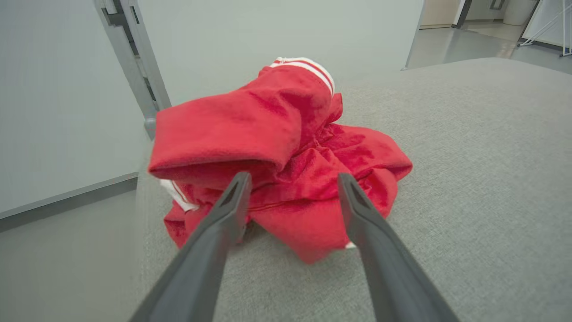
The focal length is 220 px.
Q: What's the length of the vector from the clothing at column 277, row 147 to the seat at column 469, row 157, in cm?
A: 25.9cm
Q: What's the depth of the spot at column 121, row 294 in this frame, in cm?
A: 47.4cm
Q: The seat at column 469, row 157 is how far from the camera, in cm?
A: 26.1cm
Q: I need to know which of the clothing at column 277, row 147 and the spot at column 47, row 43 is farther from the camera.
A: The spot at column 47, row 43
